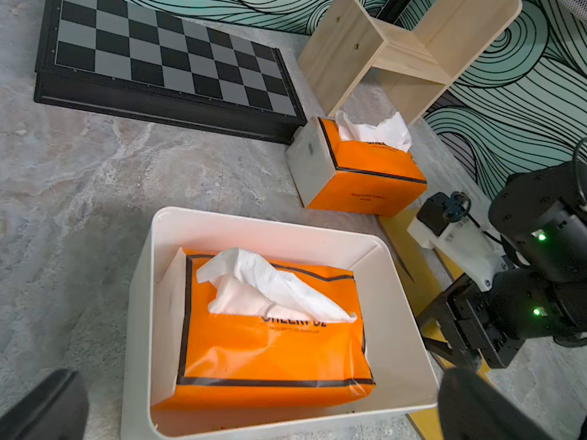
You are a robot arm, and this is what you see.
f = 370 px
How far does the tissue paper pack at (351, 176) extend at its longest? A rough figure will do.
0.18 m

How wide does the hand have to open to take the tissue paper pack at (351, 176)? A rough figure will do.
0.09 m

